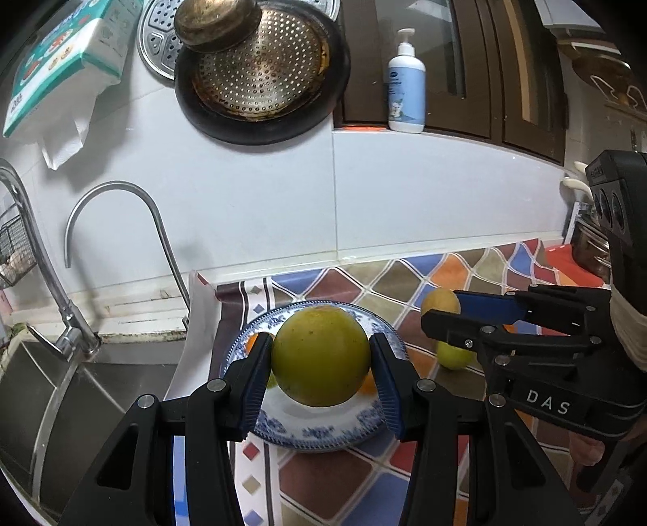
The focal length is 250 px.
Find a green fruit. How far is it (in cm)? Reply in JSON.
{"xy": [320, 351], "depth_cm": 9.6}
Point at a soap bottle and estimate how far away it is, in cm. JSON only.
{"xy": [405, 68], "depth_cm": 26.1}
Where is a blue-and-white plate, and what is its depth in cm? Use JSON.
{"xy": [286, 422], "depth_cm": 21.3}
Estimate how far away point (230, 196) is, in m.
0.327
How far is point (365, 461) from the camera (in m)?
0.179
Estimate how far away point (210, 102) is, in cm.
22.0
